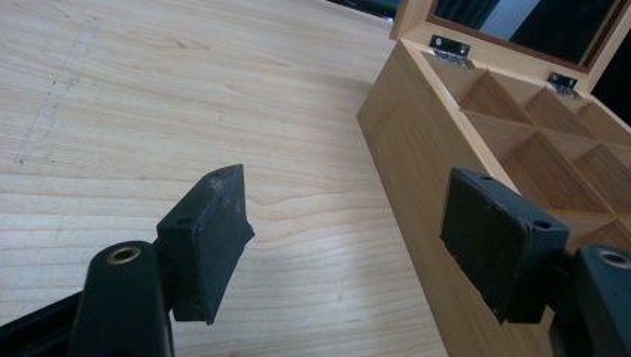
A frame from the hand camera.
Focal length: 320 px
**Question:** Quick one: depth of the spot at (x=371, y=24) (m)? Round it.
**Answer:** 0.44

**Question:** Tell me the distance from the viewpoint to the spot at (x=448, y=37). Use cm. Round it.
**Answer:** 24

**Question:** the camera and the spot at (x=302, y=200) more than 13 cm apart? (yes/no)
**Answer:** Yes.

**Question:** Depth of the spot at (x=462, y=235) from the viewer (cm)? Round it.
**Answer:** 9

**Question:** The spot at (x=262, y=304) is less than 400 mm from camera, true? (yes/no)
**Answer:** Yes.

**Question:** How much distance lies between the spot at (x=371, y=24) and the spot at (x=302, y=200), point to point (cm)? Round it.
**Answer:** 34

